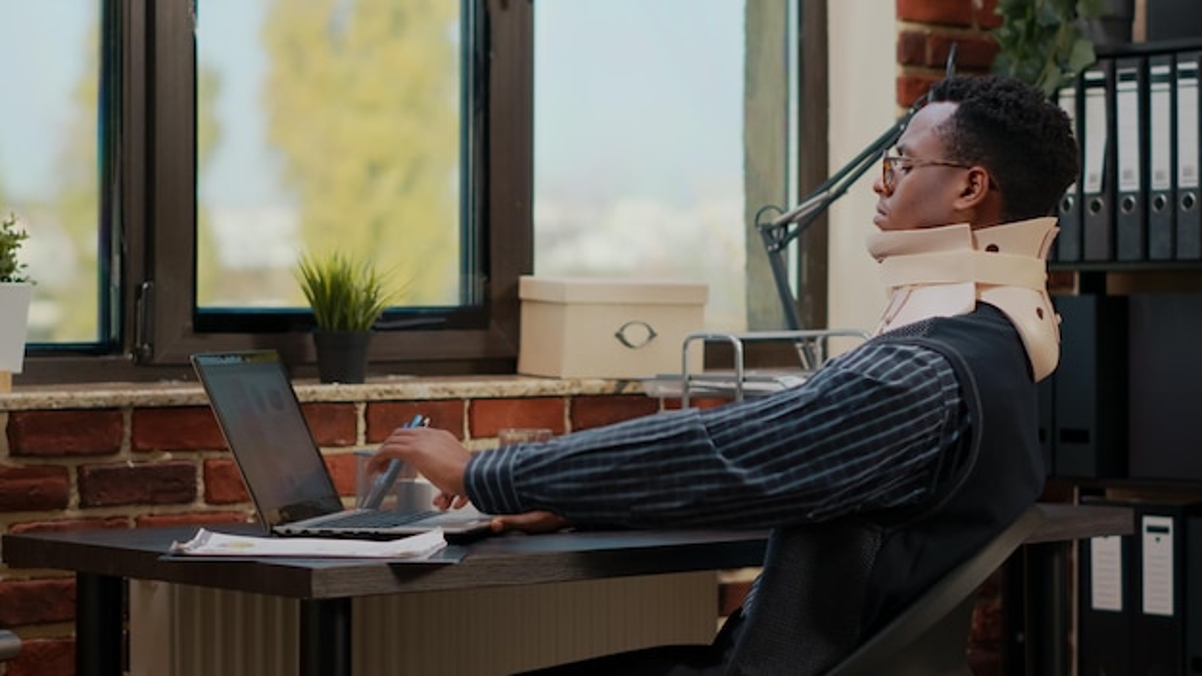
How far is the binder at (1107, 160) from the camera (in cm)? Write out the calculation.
Endpoints: (1101, 60), (1097, 262)
Real span ≈ 34.7 cm
Apparent span = √((1101 - 1097)² + (262 - 60)²) = 202 px
Focal length ≈ 1940 px
Depth = focal length × real span / apparent span = 1940 × 34.7 / 202 = 333.3 cm
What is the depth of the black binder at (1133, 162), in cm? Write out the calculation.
Endpoints: (1138, 63), (1136, 262)
Real span ≈ 33.8 cm
Apparent span = √((1138 - 1136)² + (262 - 63)²) = 199 px
Depth = focal length × real span / apparent span = 1940 × 33.8 / 199 = 329.5 cm
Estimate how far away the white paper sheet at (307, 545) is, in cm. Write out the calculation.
Endpoints: (177, 544), (445, 545)
Real span ≈ 26.9 cm
Apparent span = √((445 - 177)² + (545 - 544)²) = 268 px
Depth = focal length × real span / apparent span = 1940 × 26.9 / 268 = 194.7 cm
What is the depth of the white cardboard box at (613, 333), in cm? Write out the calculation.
Endpoints: (519, 323), (703, 329)
Real span ≈ 30.2 cm
Apparent span = √((703 - 519)² + (329 - 323)²) = 184 px
Depth = focal length × real span / apparent span = 1940 × 30.2 / 184 = 318.4 cm
